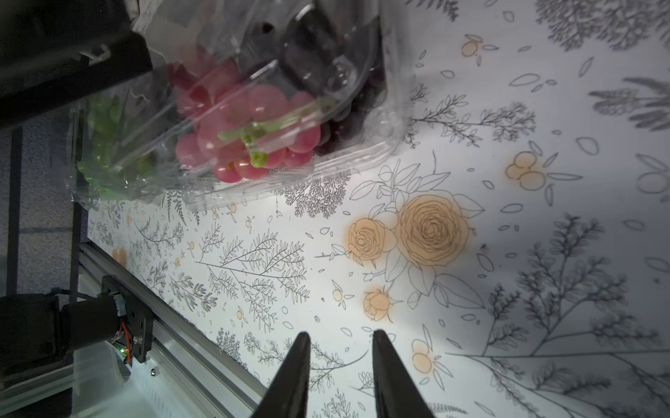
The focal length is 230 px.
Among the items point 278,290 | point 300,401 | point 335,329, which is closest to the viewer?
point 300,401

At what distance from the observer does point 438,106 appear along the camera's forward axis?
0.438 ft

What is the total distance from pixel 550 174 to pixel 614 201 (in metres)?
0.02

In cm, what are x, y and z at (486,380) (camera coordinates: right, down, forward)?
(7.6, 8.1, 11.9)

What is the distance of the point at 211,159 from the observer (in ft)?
0.40

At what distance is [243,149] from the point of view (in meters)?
0.12

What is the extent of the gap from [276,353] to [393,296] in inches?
4.67

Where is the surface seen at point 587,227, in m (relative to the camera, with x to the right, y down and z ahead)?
(0.108, 0.007, 0.101)

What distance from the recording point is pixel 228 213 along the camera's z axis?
9.34 inches

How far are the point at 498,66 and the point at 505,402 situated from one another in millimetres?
157

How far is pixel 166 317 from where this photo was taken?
307 mm

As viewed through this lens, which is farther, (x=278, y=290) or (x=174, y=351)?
(x=174, y=351)

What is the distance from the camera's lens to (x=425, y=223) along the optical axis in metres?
0.14

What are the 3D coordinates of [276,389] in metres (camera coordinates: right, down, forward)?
(-0.017, 0.047, 0.065)

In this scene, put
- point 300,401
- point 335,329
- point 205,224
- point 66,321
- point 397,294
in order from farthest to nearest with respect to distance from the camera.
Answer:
point 66,321
point 205,224
point 335,329
point 397,294
point 300,401

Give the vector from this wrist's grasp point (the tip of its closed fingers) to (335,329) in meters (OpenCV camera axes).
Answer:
(-0.002, 0.028, 0.073)

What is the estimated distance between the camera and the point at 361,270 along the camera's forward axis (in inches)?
6.20

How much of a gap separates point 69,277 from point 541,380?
83.9 cm

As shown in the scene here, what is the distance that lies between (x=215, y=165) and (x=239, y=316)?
158 millimetres

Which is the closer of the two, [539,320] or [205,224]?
[539,320]

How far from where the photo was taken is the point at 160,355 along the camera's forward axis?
12.45 inches

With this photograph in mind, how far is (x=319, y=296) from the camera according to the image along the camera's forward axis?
0.576ft

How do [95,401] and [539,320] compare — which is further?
[95,401]

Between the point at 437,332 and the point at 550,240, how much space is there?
0.07 meters

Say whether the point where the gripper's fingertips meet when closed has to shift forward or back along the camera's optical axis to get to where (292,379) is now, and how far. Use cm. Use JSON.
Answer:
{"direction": "back", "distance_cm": 2.6}

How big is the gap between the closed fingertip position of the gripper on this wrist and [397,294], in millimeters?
61

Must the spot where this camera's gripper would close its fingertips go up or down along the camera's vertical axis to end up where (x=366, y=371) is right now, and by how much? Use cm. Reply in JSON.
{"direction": "down", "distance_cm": 4.8}
